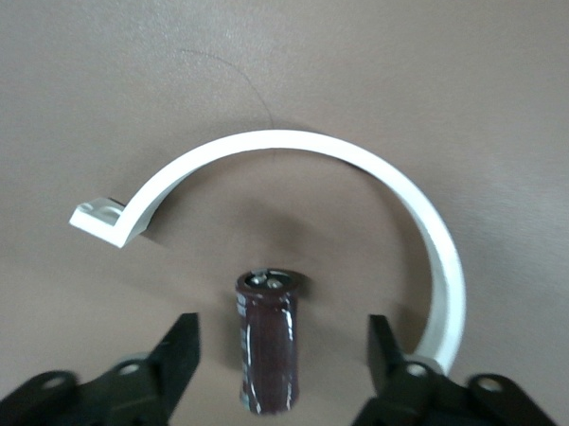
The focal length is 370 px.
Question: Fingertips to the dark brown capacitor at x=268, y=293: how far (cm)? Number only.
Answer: 2.3

